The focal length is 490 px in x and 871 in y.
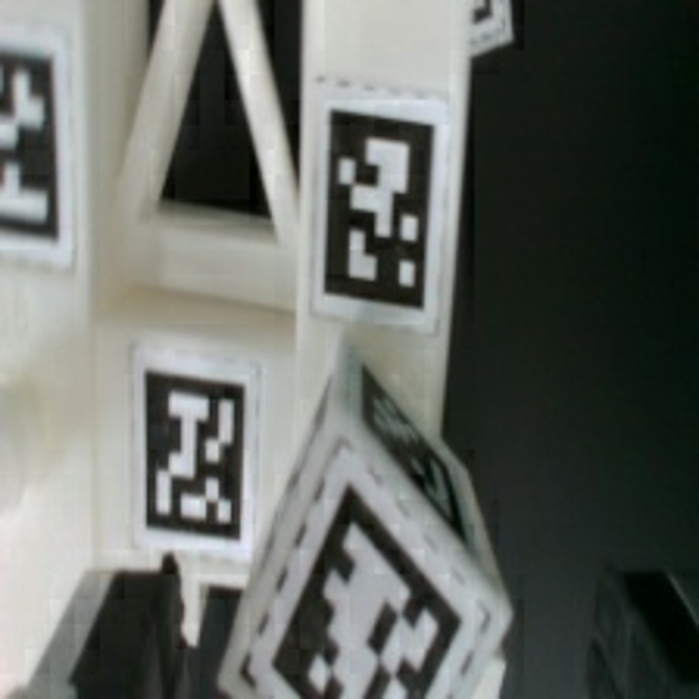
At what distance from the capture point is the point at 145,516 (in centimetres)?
10.1

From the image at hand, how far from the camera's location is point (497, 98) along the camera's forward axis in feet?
0.614

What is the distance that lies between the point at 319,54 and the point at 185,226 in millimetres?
35

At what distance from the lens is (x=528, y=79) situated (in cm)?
18.6

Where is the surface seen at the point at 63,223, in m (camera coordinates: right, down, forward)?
(-0.054, -0.013, 0.092)

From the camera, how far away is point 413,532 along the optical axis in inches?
2.68

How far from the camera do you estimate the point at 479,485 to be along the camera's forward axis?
21.1 centimetres

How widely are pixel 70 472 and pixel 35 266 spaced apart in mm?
24

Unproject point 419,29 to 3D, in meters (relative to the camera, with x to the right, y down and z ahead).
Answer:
(0.012, -0.031, 0.087)

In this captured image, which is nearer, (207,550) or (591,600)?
(207,550)

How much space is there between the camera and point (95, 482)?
99 millimetres

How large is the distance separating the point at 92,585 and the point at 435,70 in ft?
0.241

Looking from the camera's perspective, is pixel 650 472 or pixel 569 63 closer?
pixel 569 63

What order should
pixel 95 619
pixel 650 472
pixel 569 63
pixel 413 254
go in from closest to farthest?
pixel 95 619 → pixel 413 254 → pixel 569 63 → pixel 650 472

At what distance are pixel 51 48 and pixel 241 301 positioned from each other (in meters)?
0.042

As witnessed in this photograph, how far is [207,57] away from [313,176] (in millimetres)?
114

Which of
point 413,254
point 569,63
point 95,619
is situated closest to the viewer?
point 95,619

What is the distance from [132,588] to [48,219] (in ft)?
0.146

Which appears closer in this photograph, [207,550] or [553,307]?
[207,550]

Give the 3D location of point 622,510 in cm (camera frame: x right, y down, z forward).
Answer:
(11.5, 4.0, 21.3)

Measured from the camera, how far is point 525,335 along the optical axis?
20.1cm

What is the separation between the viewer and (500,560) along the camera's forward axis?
0.709 ft

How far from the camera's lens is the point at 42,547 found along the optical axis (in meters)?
0.101
